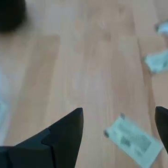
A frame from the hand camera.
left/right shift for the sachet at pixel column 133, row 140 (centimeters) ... 2.4 right
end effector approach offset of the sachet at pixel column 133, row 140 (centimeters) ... 4.9
